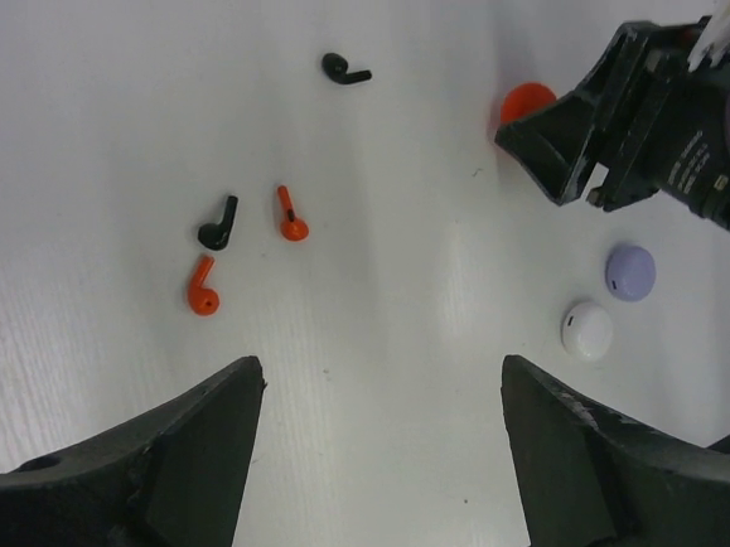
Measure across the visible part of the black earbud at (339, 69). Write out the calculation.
Physical size ≈ 2.7 cm
Opposite edges: (321, 60), (361, 81)
Apparent size = √((361 - 321)² + (81 - 60)²) = 45 px
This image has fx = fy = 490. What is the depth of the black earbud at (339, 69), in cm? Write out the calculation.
Distance from the camera = focal length · physical size / apparent size = 490 · 2.7 / 45 = 29.4 cm
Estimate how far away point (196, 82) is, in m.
0.261
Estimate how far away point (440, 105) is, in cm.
33.5
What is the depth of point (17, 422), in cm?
23.3
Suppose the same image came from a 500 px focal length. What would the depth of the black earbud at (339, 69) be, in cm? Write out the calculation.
Distance from the camera = focal length · physical size / apparent size = 500 · 2.7 / 45 = 30.0 cm
